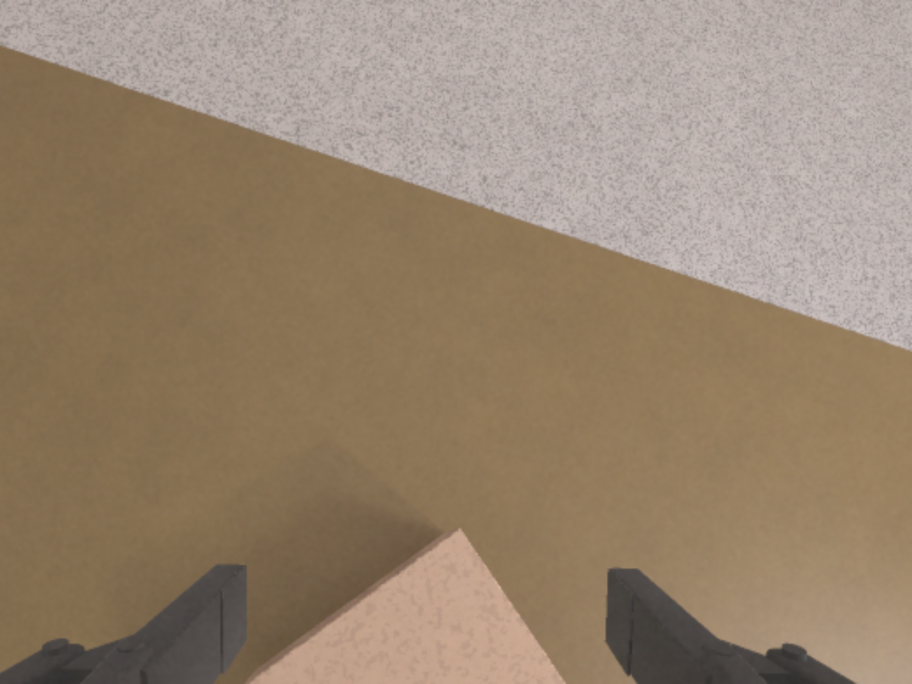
sideways alignment to the surface at (x=506, y=261)	right by 66 millimeters
sideways alignment to the surface at (x=557, y=488)	right by 95 millimeters
sideways alignment to the surface at (x=338, y=581)	left by 58 millimeters
remaining fingertip advance to the surface at (x=506, y=261)	288 millimeters
the surface at (x=557, y=488) offset from the fingertips along pointing direction	227 millimeters
the surface at (x=338, y=581) camera depth	353 millimeters
